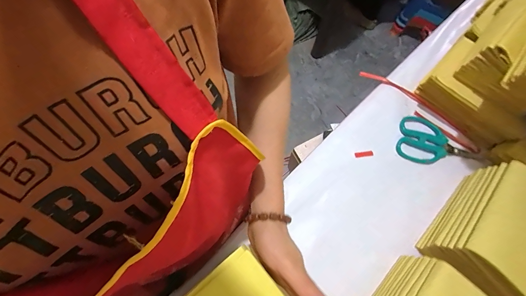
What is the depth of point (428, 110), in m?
0.493
